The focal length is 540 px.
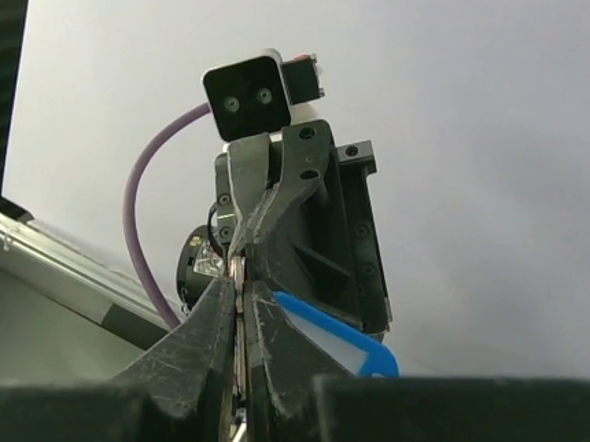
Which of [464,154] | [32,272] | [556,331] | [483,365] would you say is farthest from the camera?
[32,272]

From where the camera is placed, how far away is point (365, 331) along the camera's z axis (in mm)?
225

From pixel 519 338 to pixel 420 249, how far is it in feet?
0.605

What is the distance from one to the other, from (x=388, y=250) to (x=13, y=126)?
1.862 feet

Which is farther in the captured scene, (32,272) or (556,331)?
(32,272)

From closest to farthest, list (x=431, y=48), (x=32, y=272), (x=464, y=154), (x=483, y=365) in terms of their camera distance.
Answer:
(x=431, y=48)
(x=464, y=154)
(x=483, y=365)
(x=32, y=272)

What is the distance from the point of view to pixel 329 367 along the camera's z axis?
0.285 feet

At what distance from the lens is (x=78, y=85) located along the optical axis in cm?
70.4

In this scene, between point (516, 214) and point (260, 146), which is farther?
point (516, 214)

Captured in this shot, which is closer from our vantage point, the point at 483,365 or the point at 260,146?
the point at 260,146

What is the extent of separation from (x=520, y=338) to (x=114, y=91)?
63.0 centimetres

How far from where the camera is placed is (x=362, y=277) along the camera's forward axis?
0.774 ft

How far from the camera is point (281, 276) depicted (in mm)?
180

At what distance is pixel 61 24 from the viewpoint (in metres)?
0.669

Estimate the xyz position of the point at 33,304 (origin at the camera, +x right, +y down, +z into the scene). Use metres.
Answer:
(-1.616, 0.514, 3.207)

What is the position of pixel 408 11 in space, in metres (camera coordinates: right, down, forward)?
(0.118, -0.220, 0.578)

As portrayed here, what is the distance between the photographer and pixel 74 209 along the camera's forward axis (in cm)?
80.5

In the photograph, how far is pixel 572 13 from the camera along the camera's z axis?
55.0 cm

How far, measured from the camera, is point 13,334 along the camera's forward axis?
2970 millimetres

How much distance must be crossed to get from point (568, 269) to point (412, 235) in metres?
0.188

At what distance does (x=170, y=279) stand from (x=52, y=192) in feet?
0.738

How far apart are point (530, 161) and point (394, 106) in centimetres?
16.3

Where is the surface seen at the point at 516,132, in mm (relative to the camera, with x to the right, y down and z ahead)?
(243, -98, 614)
